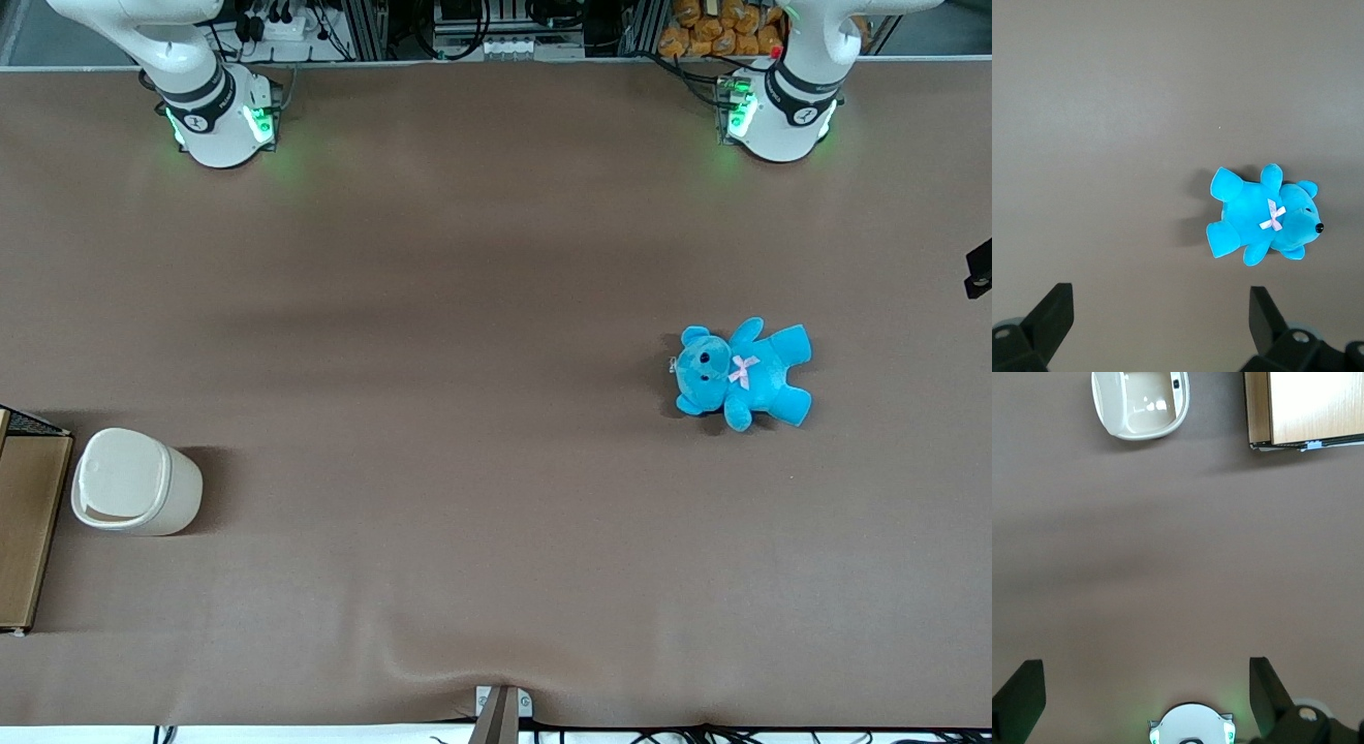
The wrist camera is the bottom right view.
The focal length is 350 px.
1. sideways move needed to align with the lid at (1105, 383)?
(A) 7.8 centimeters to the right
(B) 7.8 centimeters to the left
(B) 7.8 centimeters to the left
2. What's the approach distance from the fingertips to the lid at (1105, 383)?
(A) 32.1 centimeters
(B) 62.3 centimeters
(A) 32.1 centimeters
